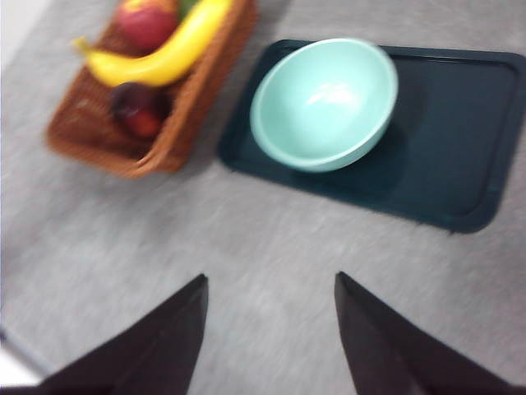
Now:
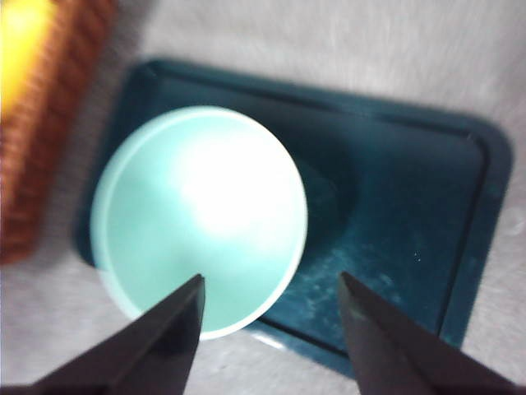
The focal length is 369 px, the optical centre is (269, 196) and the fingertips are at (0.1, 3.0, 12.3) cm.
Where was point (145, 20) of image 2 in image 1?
[277, 21]
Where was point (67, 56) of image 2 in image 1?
[232, 33]
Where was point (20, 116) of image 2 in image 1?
[204, 58]
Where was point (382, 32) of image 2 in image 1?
[443, 14]
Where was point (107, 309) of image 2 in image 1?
[236, 198]
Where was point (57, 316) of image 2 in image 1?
[196, 206]
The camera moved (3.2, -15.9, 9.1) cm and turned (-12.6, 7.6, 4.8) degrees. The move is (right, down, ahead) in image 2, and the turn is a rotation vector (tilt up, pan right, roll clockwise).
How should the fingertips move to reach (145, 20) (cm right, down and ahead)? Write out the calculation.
Match in image 1: (277, 21)
Lens distortion: small
With the camera's turn undone = (277, 21) rotated by (12.6, -7.6, -4.8) degrees = (204, -92)
Parallax in y = -92 - 20 = -112 px
Pixels from centre = -92 - 196 = -288 px
Depth = (focal length · move down - pixels from centre · move ahead) / parallax = (369 · (-15.9) - (-288) · 9.1) / (-112) = (-5867.1 - (-2620.8)) / (-112) = -3246.3 / (-112) = 29.0 cm
Right of the camera = (x - centre x) · depth / focal length = (145 - 269) · 29.0 / 369 = -9.7 cm
Down from the camera = (y - centre y) · depth / focal length = (20 - 196) · 29.0 / 369 = -13.8 cm
From the fingertips = (right, down, depth) - fingertips = (-9.7, -13.8, 29.0) - (0.1, 3.0, 12.3) = (-9.8, -16.8, 16.7) cm
Between the fingers? no
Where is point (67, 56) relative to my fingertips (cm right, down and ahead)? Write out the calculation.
Match in image 1: (232, 33)
Lens distortion: small
With the camera's turn undone = (232, 33) rotated by (12.6, -7.6, -4.8) degrees = (153, -76)
Parallax in y = -76 - 56 = -132 px
Pixels from centre = -76 - 196 = -272 px
Depth = (focal length · move down - pixels from centre · move ahead) / parallax = (369 · (-15.9) - (-272) · 9.1) / (-132) = (-5867.1 - (-2475.2)) / (-132) = -3391.9 / (-132) = 25.7 cm
Right of the camera ≈ -13.9 cm
Down from the camera ≈ -9.7 cm
From the fingertips = (right, down, depth) - fingertips = (-13.9, -9.7, 25.7) - (0.1, 3.0, 12.3) = (-14.0, -12.7, 13.4) cm
Between the fingers? no
